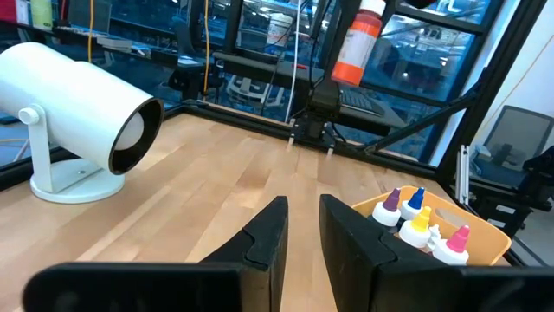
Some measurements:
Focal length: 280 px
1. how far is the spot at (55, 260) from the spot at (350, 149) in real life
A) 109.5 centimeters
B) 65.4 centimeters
B
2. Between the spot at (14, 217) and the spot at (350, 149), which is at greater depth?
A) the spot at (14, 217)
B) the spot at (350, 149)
B
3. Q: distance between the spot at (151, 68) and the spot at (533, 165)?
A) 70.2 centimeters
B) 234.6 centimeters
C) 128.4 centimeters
B
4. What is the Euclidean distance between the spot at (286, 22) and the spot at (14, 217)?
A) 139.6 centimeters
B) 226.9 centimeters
A
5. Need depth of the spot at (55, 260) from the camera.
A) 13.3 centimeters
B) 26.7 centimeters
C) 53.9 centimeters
B
